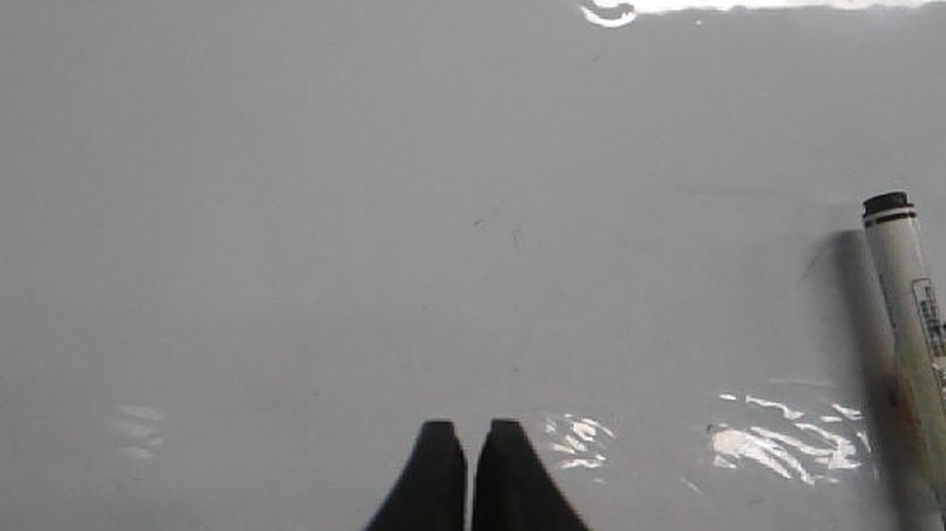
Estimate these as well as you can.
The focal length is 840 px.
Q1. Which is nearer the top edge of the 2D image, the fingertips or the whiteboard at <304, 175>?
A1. The whiteboard at <304, 175> is closer to the top edge than the fingertips.

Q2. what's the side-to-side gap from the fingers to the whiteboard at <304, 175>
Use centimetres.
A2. Estimate: 5.6 cm left.

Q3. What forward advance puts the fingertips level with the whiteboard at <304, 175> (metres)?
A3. About 0.187 m.

